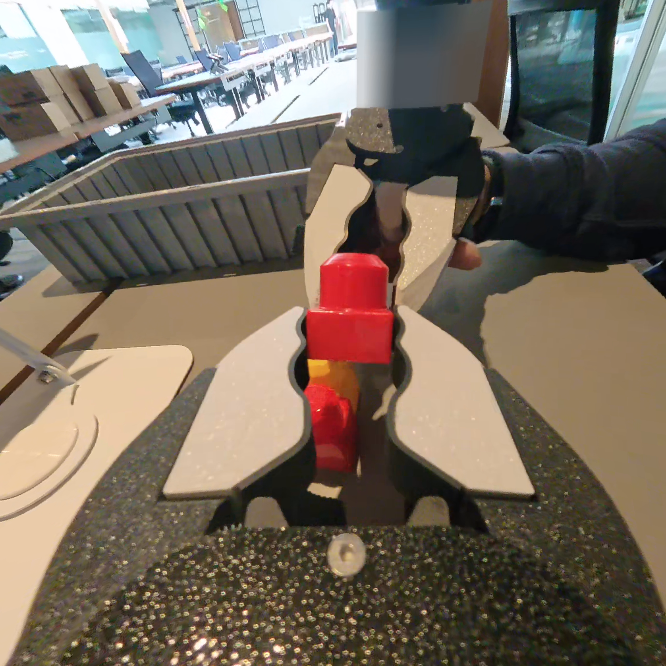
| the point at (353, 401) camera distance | 0.21 m |
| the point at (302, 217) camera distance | 0.37 m |
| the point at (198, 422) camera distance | 0.08 m |
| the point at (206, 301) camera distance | 0.38 m |
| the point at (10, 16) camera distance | 4.58 m |
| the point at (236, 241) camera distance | 0.40 m |
